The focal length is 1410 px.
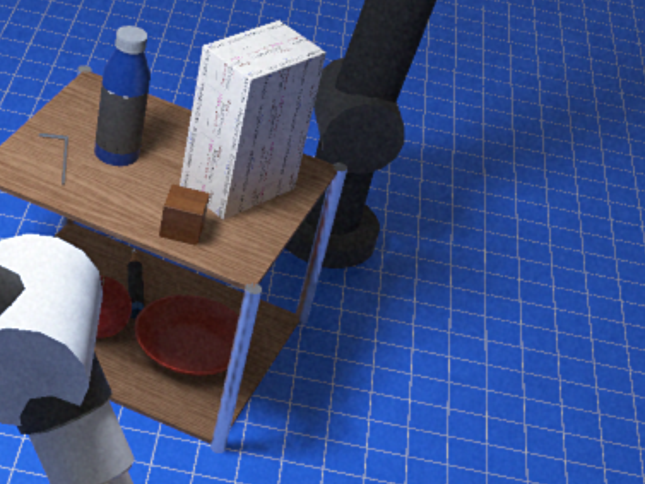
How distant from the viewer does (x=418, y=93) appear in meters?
2.112

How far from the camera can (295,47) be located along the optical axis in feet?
4.487

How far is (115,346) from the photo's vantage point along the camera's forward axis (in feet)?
5.060

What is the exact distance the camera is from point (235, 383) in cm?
139.5

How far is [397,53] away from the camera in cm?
158.6

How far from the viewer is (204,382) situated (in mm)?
1526

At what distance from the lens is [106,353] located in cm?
153.1

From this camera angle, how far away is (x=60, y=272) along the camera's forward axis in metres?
1.055

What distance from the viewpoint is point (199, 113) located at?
4.509 ft
